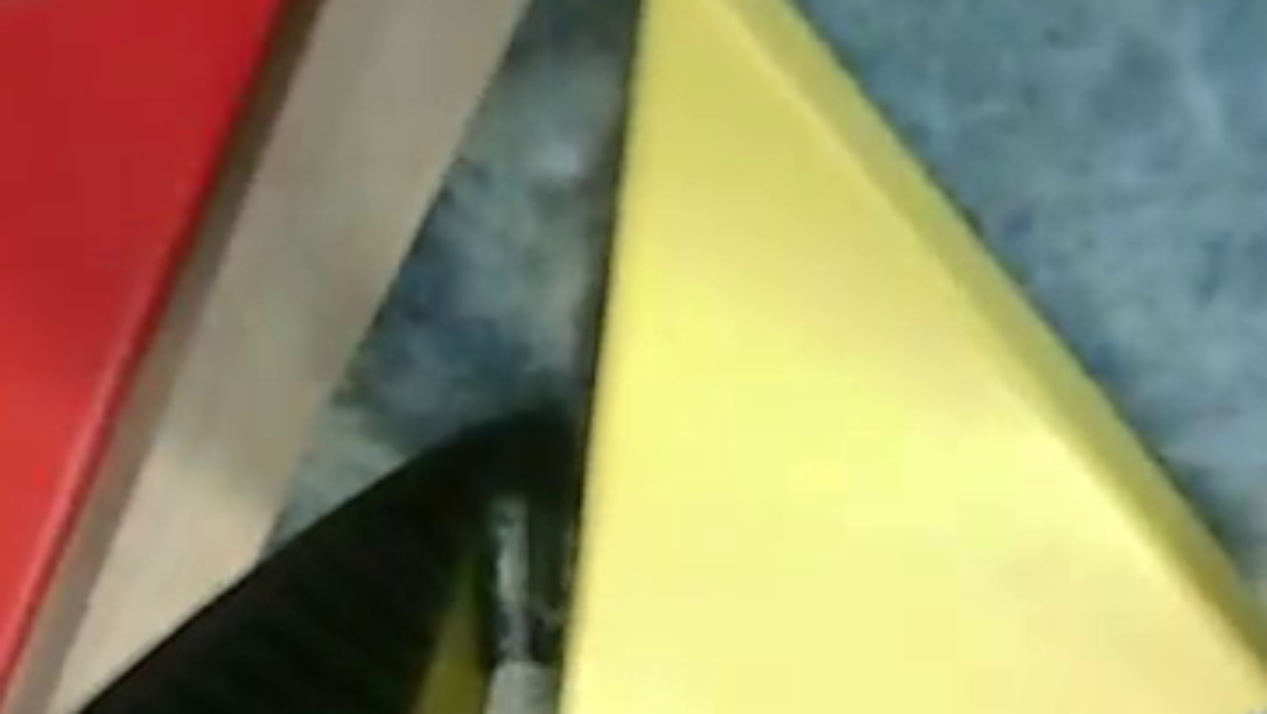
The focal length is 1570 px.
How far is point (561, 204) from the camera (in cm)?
10.0
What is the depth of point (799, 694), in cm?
11.2
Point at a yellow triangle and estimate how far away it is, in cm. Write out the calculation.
Location: (831, 477)
Endpoints: (588, 423), (1176, 490)
Size in pixels = sqrt((1176 - 588)^2 + (490 - 423)^2) = 592 px
Real size ≈ 3.9 cm
Depth = focal length * real size / size in pixels = 1570 * 3.9 / 592 = 10.3 cm
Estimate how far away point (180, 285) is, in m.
0.098
